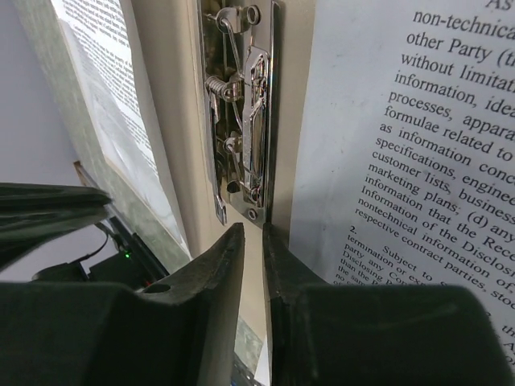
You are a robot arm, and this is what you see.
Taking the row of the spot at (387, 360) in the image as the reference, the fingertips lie above it.
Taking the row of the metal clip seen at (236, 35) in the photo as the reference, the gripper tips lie below it.
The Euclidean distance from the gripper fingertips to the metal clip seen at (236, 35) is 8.3 centimetres.
